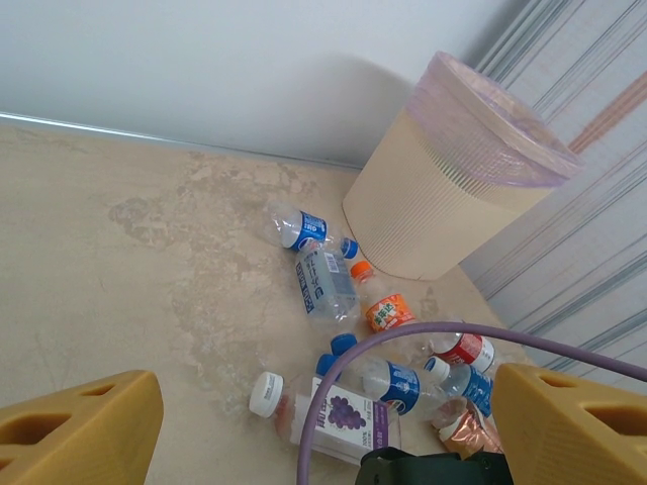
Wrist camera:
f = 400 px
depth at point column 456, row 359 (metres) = 0.55
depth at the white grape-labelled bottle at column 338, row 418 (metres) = 0.38
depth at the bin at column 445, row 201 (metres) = 0.57
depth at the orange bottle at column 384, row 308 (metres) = 0.53
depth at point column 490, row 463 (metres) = 0.22
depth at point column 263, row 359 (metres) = 0.44
